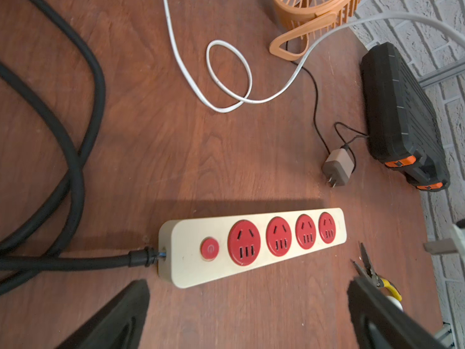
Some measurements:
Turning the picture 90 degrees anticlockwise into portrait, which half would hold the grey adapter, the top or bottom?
top
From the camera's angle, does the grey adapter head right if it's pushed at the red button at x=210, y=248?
no
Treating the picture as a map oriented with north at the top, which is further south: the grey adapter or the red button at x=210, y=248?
the red button
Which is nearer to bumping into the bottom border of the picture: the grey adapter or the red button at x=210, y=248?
the red button
